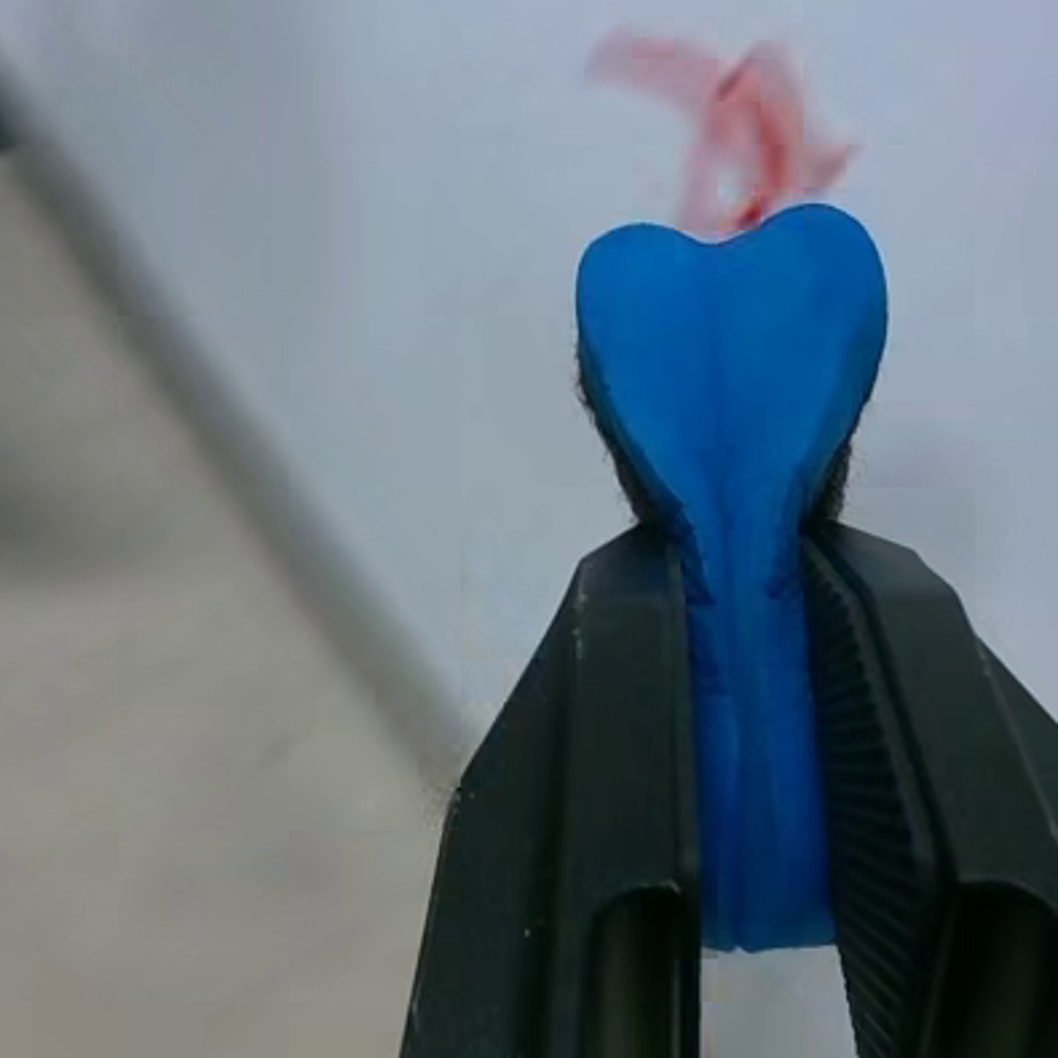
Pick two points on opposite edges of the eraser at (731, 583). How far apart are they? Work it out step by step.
Actual size: about 6.6 cm
Edges: (731, 239), (731, 946)
Size in the image = 946 - 239 = 707 px
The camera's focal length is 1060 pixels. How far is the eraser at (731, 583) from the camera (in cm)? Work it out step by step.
Distance = focal length * actual size / size in the image = 1060 * 6.6 / 707 = 9.9 cm
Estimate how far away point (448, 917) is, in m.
0.061
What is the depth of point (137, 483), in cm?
20.3
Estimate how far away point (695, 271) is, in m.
0.107
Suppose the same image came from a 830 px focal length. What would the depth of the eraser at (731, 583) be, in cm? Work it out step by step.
Distance = focal length * actual size / size in the image = 830 * 6.6 / 707 = 7.7 cm
